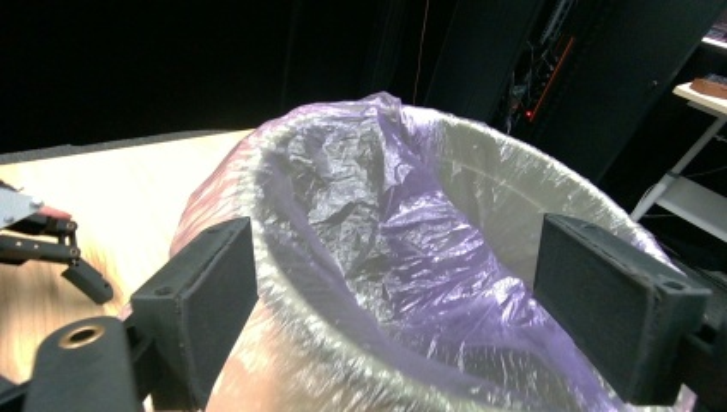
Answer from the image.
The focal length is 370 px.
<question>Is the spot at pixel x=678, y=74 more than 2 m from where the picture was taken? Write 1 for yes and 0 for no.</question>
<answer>0</answer>
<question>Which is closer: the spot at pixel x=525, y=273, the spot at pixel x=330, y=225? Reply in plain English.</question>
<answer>The spot at pixel x=330, y=225 is closer.</answer>
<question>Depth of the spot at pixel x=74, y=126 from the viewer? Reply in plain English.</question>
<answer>I'd estimate 1.16 m.</answer>
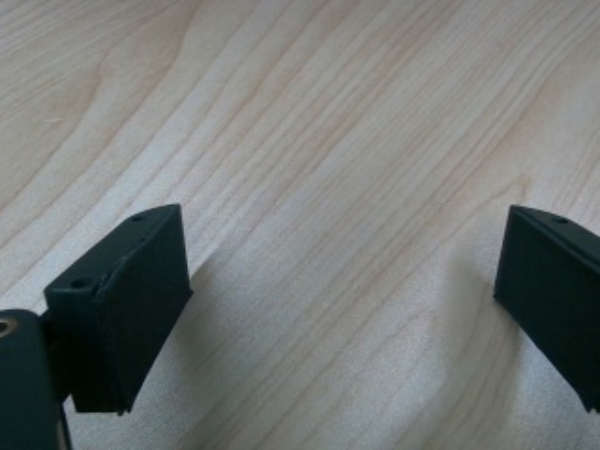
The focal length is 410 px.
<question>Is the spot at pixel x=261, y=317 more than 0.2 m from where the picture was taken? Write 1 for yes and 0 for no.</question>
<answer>0</answer>
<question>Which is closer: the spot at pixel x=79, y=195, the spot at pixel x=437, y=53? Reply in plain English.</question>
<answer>The spot at pixel x=79, y=195 is closer.</answer>
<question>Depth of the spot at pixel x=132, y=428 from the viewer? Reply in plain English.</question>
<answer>I'd estimate 0.09 m.</answer>
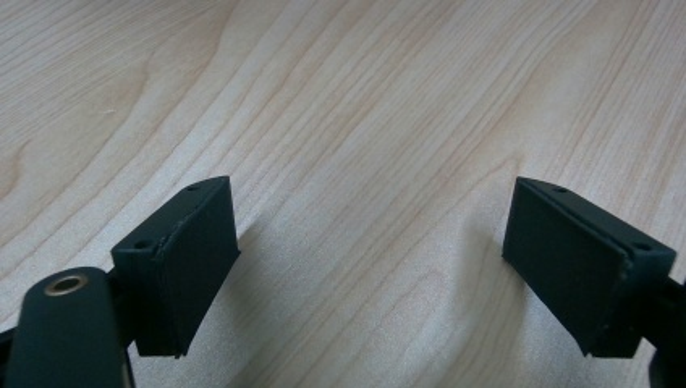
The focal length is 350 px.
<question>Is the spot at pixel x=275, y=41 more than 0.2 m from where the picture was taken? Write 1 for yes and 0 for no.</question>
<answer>0</answer>
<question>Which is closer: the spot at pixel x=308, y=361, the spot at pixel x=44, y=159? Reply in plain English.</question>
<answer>The spot at pixel x=308, y=361 is closer.</answer>
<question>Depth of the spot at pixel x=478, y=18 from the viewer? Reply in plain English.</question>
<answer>I'd estimate 0.15 m.</answer>
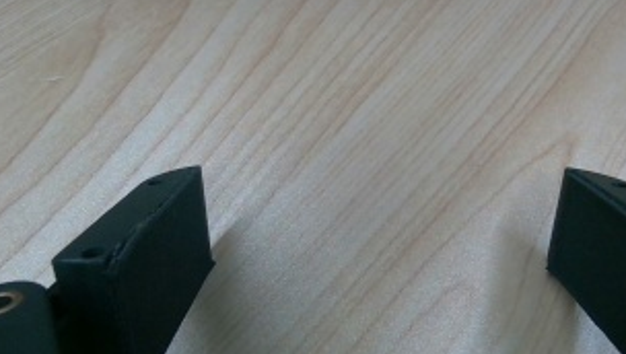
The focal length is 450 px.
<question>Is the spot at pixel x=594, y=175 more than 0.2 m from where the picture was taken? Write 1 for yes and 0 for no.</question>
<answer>0</answer>
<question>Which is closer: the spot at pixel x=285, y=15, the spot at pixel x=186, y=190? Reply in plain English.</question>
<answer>The spot at pixel x=186, y=190 is closer.</answer>
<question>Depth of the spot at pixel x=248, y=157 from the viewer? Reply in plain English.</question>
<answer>I'd estimate 0.12 m.</answer>
